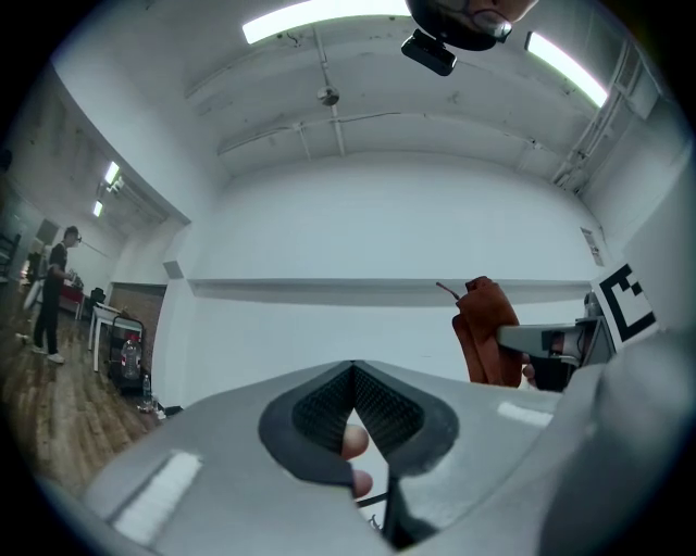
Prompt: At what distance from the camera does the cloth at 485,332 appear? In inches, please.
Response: 6.5in

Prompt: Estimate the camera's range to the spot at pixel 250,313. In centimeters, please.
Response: 118.8cm

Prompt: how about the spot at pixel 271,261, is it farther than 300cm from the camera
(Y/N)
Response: N

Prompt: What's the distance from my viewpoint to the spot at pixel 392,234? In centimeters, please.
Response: 111.3cm

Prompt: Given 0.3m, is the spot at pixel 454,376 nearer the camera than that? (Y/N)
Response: N

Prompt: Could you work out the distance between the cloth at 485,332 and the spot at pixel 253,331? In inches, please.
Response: 53.7in

